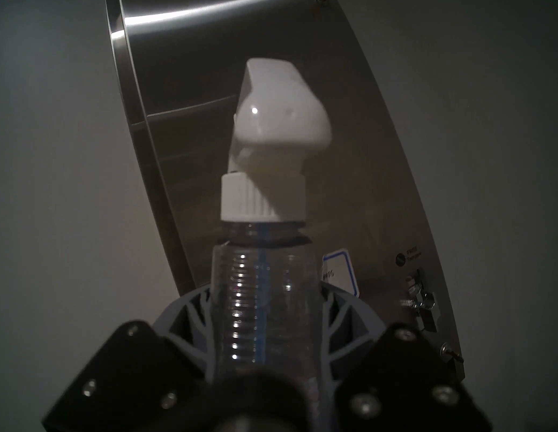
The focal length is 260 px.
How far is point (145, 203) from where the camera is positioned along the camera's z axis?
0.853 ft

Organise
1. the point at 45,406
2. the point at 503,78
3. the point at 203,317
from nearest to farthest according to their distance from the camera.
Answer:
the point at 203,317 < the point at 45,406 < the point at 503,78

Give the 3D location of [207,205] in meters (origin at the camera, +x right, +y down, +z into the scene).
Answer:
(-0.068, -0.010, 0.247)

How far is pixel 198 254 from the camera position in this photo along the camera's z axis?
0.24 m

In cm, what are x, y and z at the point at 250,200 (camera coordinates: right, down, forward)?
(-1.0, -0.6, 9.7)

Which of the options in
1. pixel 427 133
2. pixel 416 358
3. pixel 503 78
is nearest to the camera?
pixel 416 358

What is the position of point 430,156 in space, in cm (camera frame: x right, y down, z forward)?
(26.9, -10.4, 44.4)

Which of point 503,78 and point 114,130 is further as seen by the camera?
point 503,78

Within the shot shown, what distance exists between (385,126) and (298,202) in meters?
0.29

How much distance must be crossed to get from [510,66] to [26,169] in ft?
3.35

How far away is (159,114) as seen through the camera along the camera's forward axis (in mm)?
240

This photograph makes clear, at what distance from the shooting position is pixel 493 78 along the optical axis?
0.56 m

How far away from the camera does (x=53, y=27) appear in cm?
24.8

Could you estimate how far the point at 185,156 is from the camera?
24.5 centimetres

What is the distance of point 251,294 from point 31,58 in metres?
0.40

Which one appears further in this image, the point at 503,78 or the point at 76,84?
the point at 503,78

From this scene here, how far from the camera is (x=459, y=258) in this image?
0.44m

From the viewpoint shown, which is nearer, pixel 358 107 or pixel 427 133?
pixel 358 107

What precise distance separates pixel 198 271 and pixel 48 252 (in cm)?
16.3

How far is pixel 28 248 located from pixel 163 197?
0.16 metres

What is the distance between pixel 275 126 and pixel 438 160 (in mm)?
475

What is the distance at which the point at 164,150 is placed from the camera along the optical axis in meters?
0.24

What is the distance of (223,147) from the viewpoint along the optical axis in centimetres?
25.9
